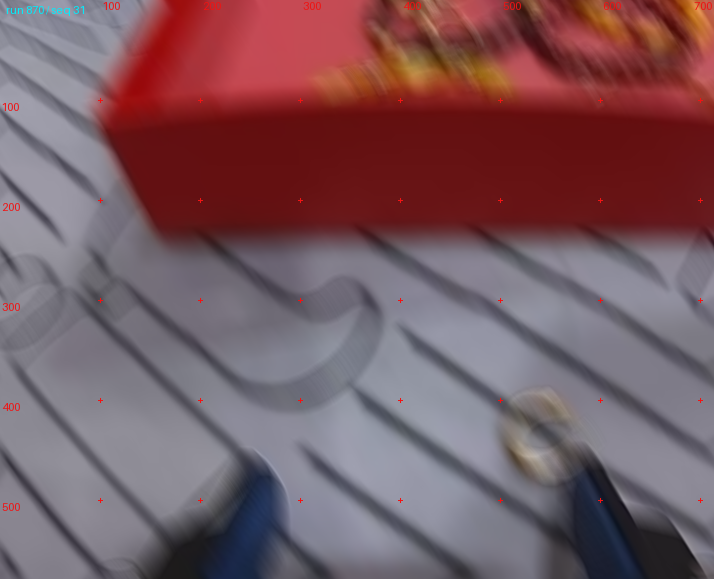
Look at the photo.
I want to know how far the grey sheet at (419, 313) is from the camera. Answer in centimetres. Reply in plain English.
From the lens, the grey sheet at (419, 313) is about 15.1 cm away.
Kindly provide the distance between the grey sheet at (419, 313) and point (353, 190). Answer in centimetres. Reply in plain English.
A string stretched from the grey sheet at (419, 313) to point (353, 190) would measure 3.5 cm.
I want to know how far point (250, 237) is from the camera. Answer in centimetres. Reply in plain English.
The distance from the camera to point (250, 237) is 16.6 cm.
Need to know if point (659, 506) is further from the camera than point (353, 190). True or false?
False.
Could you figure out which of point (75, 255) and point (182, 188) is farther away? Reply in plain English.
Of point (75, 255) and point (182, 188), the one with the larger depth is point (75, 255).
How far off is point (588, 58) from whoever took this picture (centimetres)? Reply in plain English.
Point (588, 58) lies at roughly 19.0 cm from the camera.
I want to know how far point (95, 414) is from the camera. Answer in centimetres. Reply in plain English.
The distance between the lens and point (95, 414) is 14.4 cm.
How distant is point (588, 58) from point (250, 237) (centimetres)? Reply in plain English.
Point (250, 237) and point (588, 58) sit about 13.2 cm from each other.
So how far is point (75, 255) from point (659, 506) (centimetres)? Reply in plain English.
From point (75, 255) to point (659, 506) it is 17.7 cm.
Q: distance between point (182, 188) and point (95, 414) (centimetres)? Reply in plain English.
The distance separating point (182, 188) and point (95, 414) is roughly 6.3 cm.
